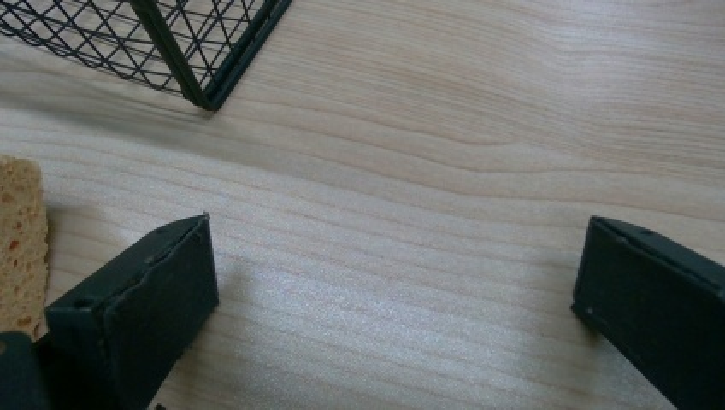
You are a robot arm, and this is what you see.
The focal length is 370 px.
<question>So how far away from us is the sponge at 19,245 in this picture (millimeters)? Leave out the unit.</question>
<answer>93</answer>
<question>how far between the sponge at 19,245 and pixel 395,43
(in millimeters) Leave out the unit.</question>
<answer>129</answer>
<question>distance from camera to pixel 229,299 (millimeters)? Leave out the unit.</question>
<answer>97</answer>
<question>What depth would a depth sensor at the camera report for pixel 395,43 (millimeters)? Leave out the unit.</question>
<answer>138</answer>
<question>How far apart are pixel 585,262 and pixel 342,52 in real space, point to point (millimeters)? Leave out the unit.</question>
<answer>105</answer>
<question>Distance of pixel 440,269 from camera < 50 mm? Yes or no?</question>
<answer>No</answer>
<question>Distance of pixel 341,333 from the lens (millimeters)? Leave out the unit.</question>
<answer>93</answer>
